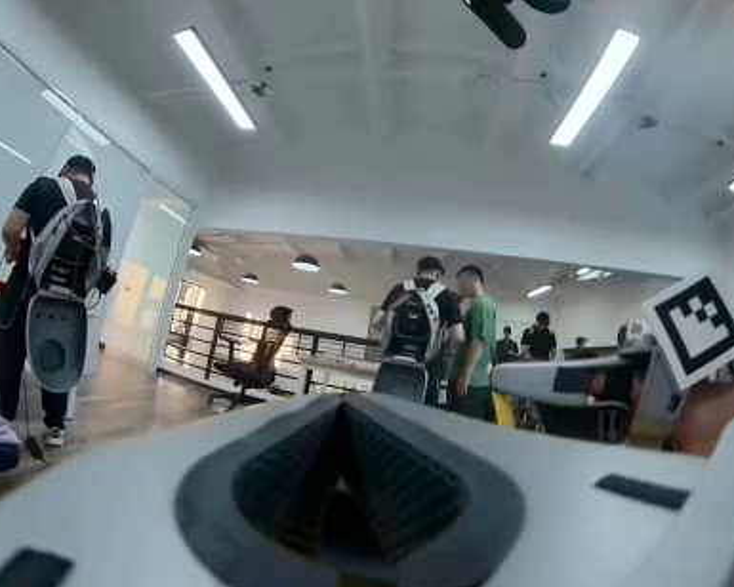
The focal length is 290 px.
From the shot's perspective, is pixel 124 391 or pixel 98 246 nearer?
pixel 98 246

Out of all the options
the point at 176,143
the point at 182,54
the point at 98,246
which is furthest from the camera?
the point at 176,143

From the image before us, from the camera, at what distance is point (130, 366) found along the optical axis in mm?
2873

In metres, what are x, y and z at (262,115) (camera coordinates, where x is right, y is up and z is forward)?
(-1.286, 2.214, 3.008)

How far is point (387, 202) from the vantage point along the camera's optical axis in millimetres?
3381

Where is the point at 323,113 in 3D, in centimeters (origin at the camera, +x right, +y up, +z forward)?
(-53.8, 232.8, 324.2)

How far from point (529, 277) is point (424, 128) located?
3740mm

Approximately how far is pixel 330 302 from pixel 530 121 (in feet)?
14.218

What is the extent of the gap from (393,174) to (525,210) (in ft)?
5.562

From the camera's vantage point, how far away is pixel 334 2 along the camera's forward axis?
5.909 ft

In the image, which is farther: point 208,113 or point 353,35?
point 208,113

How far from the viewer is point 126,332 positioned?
9.529ft

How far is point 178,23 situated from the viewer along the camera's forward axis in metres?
1.693

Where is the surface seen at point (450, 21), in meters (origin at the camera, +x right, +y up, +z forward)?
(0.838, 2.437, 1.920)

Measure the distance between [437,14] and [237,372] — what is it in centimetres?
384.7

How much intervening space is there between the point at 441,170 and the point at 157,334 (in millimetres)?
4138

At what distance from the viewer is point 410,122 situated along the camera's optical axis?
10.825ft

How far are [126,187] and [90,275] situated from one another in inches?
79.08

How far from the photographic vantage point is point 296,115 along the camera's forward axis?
327.3cm

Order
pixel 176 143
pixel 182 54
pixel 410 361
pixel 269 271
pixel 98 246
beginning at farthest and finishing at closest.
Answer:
pixel 269 271 → pixel 176 143 → pixel 182 54 → pixel 410 361 → pixel 98 246

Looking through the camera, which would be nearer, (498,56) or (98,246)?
(98,246)

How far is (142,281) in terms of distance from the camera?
2898 millimetres

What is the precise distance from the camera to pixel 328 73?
103.01 inches
